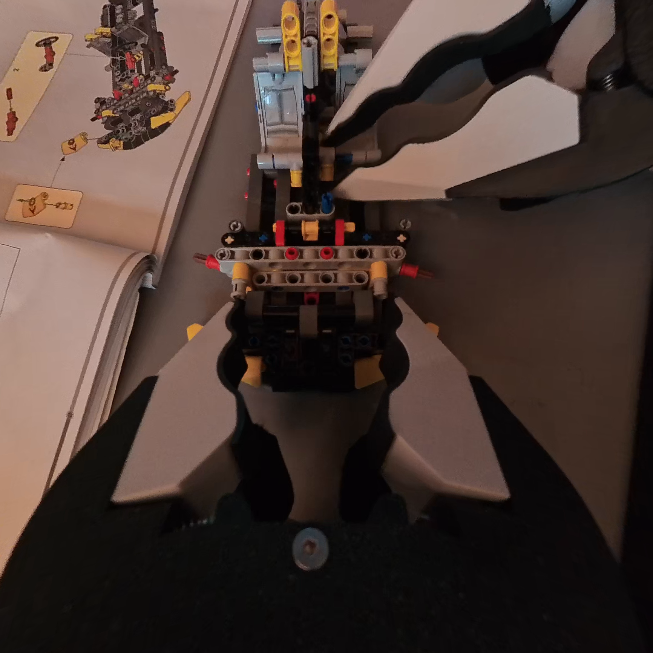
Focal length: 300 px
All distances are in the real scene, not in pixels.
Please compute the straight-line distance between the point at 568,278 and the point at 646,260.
The distance is about 4.2cm.
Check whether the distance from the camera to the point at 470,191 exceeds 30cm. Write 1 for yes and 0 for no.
0
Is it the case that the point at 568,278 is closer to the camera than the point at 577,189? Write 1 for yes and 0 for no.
0
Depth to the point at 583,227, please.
Maybe 17.2cm.
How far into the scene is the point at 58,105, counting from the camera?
Roughly 19.8cm.
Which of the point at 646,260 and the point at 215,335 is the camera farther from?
Probably the point at 646,260.
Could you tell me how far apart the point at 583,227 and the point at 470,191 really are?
My estimate is 10.1cm.
